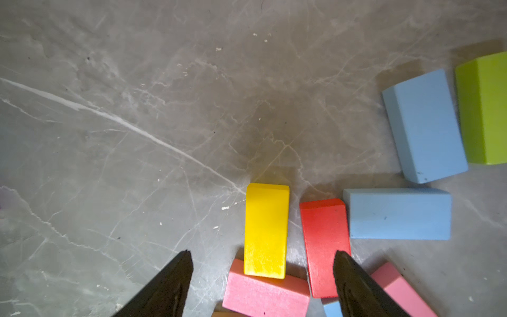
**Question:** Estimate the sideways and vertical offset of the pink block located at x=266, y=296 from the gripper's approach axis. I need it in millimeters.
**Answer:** 5 right, 57 down

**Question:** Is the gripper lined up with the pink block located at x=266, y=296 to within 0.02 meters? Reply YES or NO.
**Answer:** NO

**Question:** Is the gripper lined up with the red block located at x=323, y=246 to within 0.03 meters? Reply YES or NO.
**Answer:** NO

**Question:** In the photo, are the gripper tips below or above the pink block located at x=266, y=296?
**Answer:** above

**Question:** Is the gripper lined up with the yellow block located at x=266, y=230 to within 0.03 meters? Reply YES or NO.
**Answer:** YES

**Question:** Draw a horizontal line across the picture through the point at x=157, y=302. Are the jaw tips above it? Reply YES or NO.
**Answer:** YES

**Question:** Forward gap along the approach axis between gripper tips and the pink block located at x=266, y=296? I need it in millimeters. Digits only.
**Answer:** 14

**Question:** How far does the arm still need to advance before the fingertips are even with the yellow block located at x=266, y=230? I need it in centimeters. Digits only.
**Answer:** 3.3

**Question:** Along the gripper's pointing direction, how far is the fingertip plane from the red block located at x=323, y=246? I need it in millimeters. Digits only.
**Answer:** 24

